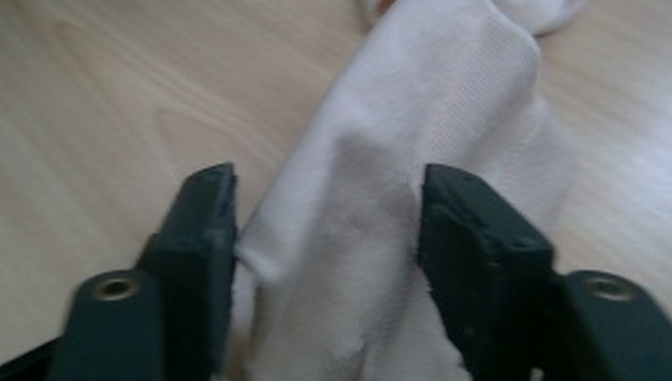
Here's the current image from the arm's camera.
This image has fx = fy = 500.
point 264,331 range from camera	0.093 metres
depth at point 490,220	0.078 metres
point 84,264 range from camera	0.123 metres
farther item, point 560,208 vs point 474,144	point 560,208
